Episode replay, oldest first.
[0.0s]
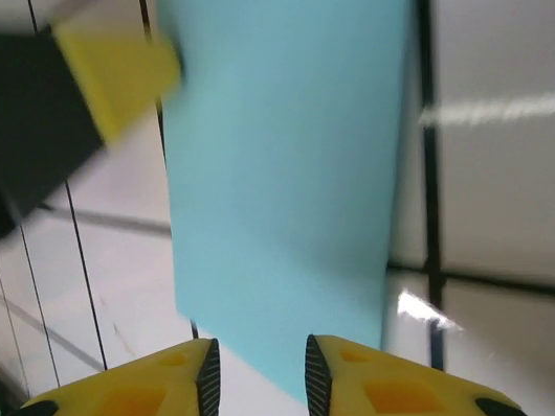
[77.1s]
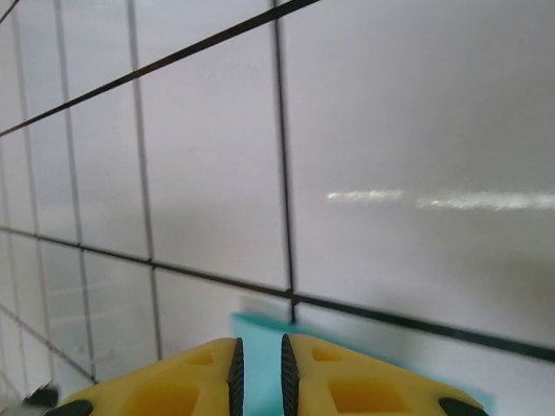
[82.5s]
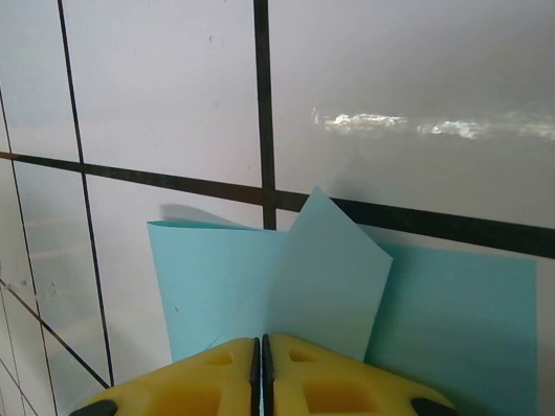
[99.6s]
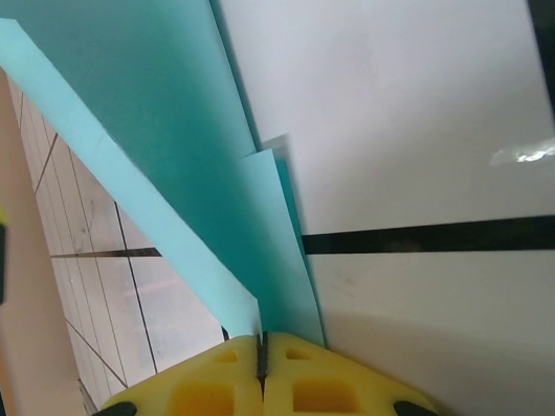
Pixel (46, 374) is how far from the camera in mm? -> 641 millimetres
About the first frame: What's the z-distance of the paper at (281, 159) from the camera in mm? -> 122 millimetres
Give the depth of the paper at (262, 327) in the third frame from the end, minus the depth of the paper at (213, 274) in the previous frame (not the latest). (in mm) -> 54 millimetres
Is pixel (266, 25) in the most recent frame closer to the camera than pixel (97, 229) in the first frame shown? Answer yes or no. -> Yes
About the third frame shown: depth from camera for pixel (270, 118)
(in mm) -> 84 millimetres
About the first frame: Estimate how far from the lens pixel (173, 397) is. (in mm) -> 64 millimetres
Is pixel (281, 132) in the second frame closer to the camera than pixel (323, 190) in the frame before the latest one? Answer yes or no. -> No
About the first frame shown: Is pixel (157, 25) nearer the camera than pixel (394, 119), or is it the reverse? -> Pixel (394, 119)
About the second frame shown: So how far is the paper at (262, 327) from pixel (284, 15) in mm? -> 114 millimetres
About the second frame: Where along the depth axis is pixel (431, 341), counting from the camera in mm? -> 117 millimetres
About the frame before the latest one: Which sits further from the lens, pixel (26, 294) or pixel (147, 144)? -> Pixel (26, 294)
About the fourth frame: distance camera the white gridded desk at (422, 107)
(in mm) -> 57 millimetres
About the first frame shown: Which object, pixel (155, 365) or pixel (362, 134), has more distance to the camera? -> Pixel (362, 134)
